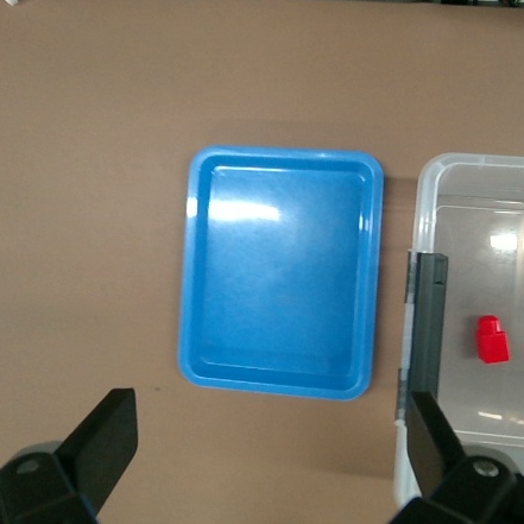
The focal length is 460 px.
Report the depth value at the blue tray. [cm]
64.5 cm, roughly.

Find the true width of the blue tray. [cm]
It measures about 26.3 cm.

